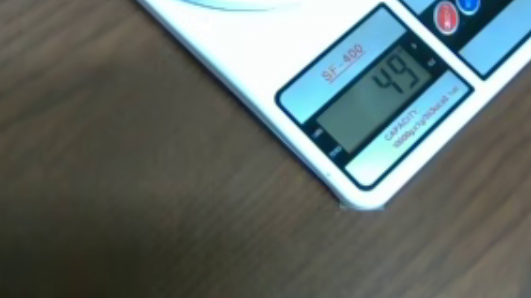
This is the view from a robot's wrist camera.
(1) If an object sitting exactly at the photo's centre swapped places with the display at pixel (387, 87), which way would the display move, right or left?
Solution: Left.
(2) Turning the picture 90 degrees anticlockwise into portrait, which half would hold the display, the bottom or top?
Solution: Top.
